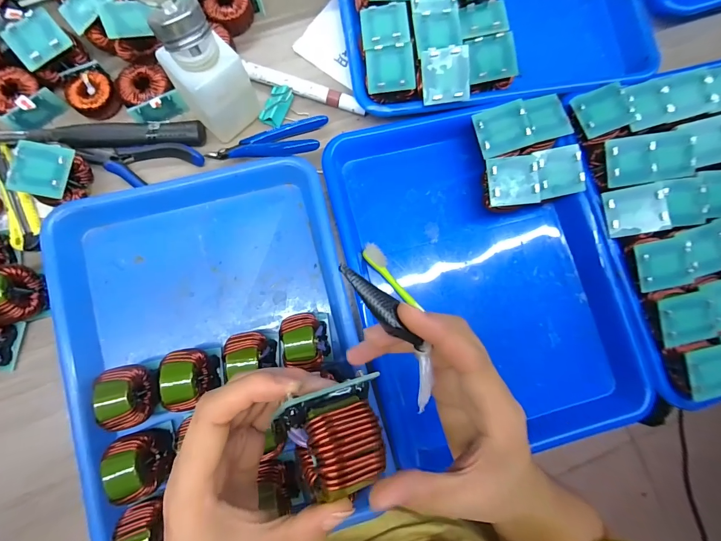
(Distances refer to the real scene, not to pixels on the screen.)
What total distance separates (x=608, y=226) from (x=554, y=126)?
11.0 centimetres

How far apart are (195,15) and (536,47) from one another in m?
0.370

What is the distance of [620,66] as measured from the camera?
14.59 inches

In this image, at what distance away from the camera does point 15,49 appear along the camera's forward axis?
0.307 m

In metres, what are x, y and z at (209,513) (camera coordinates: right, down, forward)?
(-0.064, 0.103, 0.142)

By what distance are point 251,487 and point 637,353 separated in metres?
0.350

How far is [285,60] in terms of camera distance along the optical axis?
0.368 meters

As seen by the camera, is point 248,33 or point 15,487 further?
point 248,33

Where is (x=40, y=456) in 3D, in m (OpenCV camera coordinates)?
(-0.291, 0.169, 0.308)

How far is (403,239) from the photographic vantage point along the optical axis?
0.346 meters

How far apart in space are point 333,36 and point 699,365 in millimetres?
488

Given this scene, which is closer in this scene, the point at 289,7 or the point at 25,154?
the point at 25,154

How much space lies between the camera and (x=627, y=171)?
321 millimetres

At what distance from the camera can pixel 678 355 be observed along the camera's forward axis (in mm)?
317

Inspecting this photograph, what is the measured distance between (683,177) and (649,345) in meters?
0.176

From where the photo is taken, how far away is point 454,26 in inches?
13.16

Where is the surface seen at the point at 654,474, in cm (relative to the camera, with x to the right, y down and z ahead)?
(94.3, 65.4, 108.3)

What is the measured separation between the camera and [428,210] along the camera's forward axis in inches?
13.85

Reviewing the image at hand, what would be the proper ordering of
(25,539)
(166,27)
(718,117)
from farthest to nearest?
1. (718,117)
2. (25,539)
3. (166,27)

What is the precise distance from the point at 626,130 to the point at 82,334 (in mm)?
562

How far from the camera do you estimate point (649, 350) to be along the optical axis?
32.0 cm

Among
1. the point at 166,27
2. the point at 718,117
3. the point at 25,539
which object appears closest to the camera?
the point at 166,27
